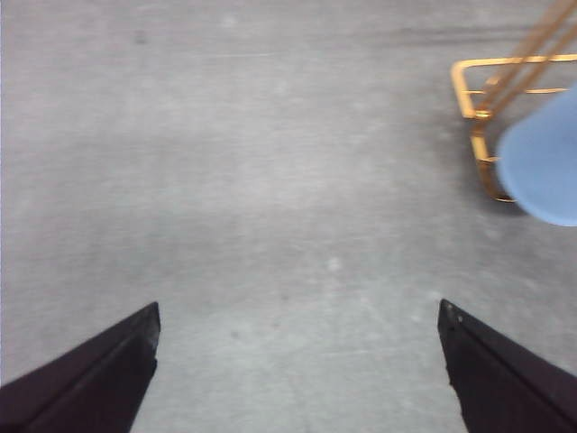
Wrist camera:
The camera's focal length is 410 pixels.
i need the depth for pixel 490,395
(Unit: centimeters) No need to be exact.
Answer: 10 cm from the camera.
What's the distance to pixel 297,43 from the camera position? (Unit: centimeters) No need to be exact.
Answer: It's 37 cm away.
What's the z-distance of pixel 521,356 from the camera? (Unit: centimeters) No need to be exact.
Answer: Pixel 521,356 sits about 9 cm away.
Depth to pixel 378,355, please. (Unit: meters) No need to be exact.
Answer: Roughly 0.29 m.
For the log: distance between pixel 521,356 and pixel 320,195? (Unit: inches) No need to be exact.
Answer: I'd say 9 in.
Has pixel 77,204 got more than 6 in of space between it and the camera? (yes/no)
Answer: Yes.
